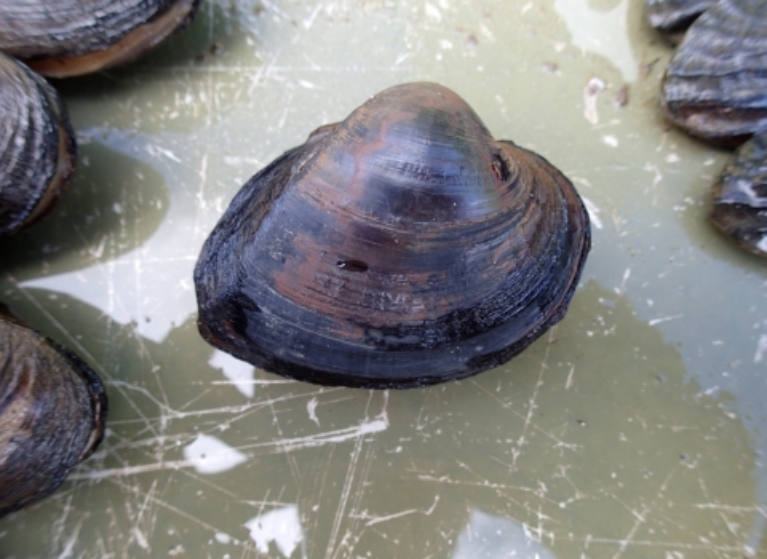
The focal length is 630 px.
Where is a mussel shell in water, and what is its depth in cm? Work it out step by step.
Pixel: (393, 249)
Edge pixels: (198, 294), (582, 205)
Size in the image = √((582 - 198)² + (294 - 205)²) = 394 px
Actual size ≈ 7.7 cm
Depth = focal length × actual size / size in the image = 630 × 7.7 / 394 = 12.3 cm
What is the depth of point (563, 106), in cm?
16.6
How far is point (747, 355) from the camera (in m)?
0.151
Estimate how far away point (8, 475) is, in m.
0.126
